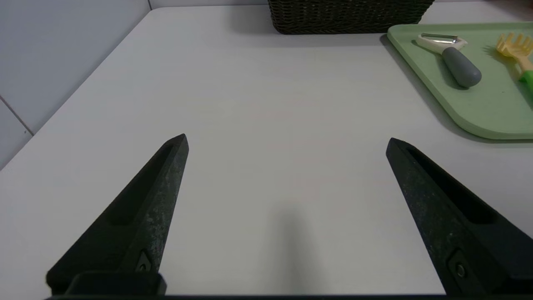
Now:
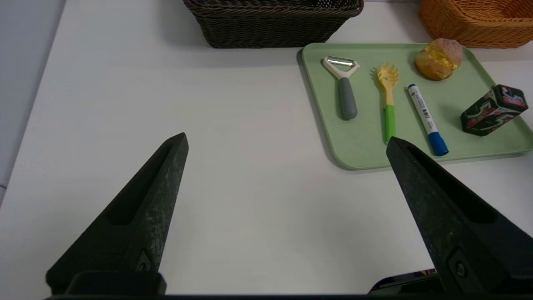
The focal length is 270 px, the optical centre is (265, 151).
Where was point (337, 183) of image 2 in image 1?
[472, 156]
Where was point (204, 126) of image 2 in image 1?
[271, 92]
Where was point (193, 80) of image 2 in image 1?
[261, 57]
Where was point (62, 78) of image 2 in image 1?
[129, 57]
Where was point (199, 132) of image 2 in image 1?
[265, 97]
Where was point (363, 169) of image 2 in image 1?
[513, 141]
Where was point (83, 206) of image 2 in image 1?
[112, 160]
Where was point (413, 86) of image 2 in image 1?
out of view
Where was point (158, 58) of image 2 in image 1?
[225, 43]
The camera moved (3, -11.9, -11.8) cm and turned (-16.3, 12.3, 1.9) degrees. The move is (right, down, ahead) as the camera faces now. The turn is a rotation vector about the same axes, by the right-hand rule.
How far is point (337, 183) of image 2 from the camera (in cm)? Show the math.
Match in image 1: (472, 156)
Lens distortion: small
Without the rotation = (472, 156) rotated by (16.3, -12.3, -1.9) degrees = (396, 76)
Disparity in y = 76 - 183 = -107 px
Pixels from centre = 76 - 151 = -75 px
Depth = (focal length * move down - pixels from centre * move ahead) / disparity = (270 * (-11.9) - (-75) * (-11.8)) / (-107) = (-3213 - 885) / (-107) = -4098 / (-107) = 38.3 cm
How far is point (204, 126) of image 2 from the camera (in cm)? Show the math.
Match in image 1: (271, 92)
Lens distortion: small
Without the rotation = (271, 92) rotated by (16.3, -12.3, -1.9) degrees = (206, 2)
Disparity in y = 2 - 126 = -124 px
Pixels from centre = 2 - 151 = -149 px
Depth = (focal length * move down - pixels from centre * move ahead) / disparity = (270 * (-11.9) - (-149) * (-11.8)) / (-124) = (-3213 - 1758.2) / (-124) = -4971.2 / (-124) = 40.1 cm
